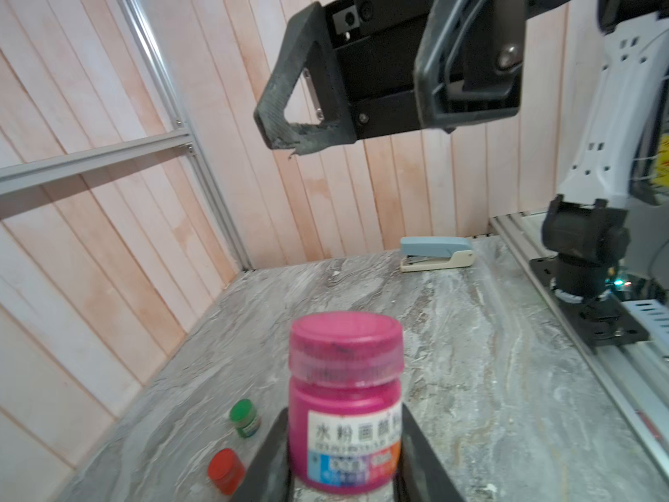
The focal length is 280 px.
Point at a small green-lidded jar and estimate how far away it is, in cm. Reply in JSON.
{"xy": [246, 419], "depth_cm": 37.3}
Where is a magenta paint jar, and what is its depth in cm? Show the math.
Position in the image: (360, 433)
Edges: (289, 402), (401, 403)
Size in the image = sqrt((401 - 289)^2 + (403 - 402)^2) = 112 px
True size: about 2.8 cm
Depth = focal length * true size / size in the image = 280 * 2.8 / 112 = 7.0 cm
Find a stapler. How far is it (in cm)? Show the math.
Position in the image: (430, 253)
Edges: (403, 254), (474, 254)
Size in the image = 474 - 403 = 71 px
True size: about 13.6 cm
Depth = focal length * true size / size in the image = 280 * 13.6 / 71 = 53.6 cm
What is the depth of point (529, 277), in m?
0.493
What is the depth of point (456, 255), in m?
0.557
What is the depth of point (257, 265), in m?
0.867
